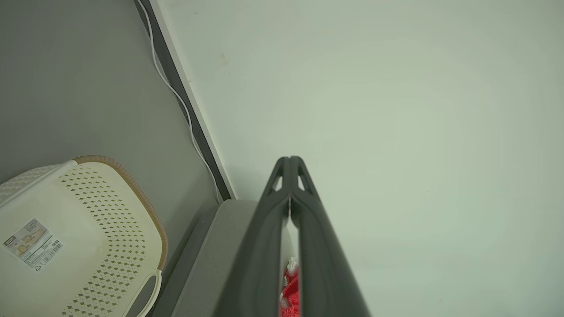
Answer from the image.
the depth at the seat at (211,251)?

0.567m

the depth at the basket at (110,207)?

0.376m

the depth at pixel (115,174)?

0.324m

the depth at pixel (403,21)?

0.429m

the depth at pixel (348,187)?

0.756m

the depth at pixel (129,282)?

0.384m

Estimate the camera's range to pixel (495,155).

0.586m

